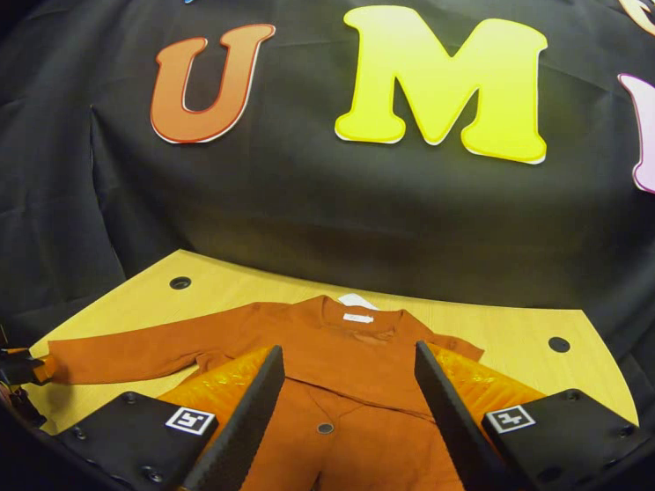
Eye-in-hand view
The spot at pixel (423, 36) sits thirty-four centimetres from the camera.
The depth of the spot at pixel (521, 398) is seven centimetres.
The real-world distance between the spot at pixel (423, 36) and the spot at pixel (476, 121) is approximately twenty centimetres.
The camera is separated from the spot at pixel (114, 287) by sixty-four centimetres.
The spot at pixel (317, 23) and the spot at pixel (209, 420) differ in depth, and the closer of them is the spot at pixel (209, 420).
